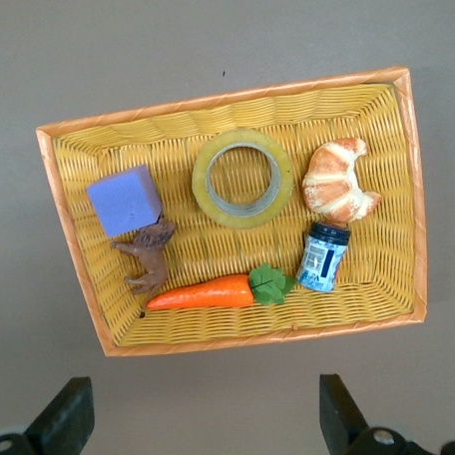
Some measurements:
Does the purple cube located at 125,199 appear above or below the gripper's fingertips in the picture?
Above
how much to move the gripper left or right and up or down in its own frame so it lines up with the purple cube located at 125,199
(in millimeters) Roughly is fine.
Left 103 mm, up 75 mm
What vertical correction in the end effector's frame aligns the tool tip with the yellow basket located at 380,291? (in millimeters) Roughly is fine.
Down 42 mm
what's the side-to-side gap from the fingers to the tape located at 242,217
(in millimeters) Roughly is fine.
Right 25 mm
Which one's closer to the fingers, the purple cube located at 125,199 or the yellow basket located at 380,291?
The purple cube
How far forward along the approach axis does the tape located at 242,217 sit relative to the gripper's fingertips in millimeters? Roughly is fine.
282 mm
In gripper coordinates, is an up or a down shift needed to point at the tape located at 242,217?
Up
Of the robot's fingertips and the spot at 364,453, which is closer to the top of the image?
The robot's fingertips
